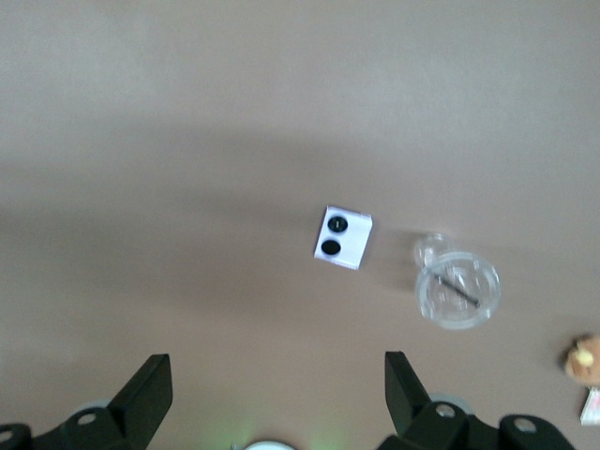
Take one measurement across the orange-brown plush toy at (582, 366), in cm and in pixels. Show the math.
Physical size ≈ 6.9 cm
Opposite edges: (582, 338), (582, 383)
Size in the image = 383 - 338 = 45 px
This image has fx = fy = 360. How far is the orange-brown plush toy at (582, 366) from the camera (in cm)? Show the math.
Depth = focal length · physical size / size in the image = 360 · 6.9 / 45 = 55.2 cm
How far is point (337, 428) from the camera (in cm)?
69.1
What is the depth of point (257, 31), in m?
0.52
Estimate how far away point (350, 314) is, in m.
0.62
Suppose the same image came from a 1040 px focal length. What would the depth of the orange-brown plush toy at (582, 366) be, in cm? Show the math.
Depth = focal length · physical size / size in the image = 1040 · 6.9 / 45 = 159.5 cm
